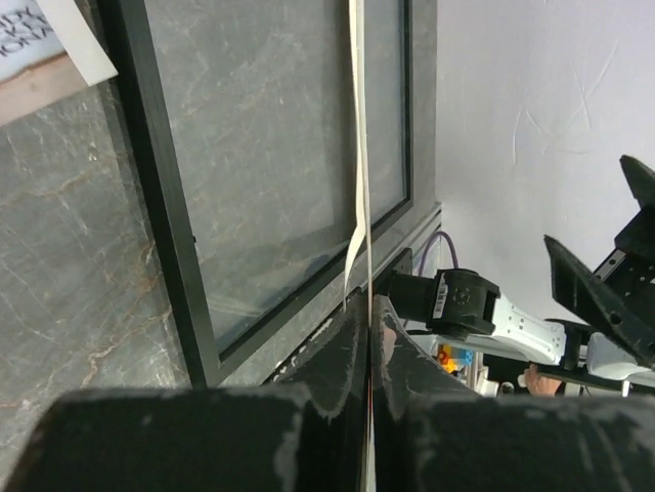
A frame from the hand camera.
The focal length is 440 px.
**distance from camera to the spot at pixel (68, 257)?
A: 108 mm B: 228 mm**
B

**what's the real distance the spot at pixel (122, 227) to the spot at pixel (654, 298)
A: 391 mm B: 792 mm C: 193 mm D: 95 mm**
A

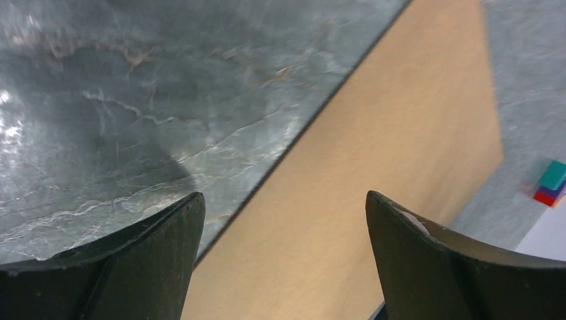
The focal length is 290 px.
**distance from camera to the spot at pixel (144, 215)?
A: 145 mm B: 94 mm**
A

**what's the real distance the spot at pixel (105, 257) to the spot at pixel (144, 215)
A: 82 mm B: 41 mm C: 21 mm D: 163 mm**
A

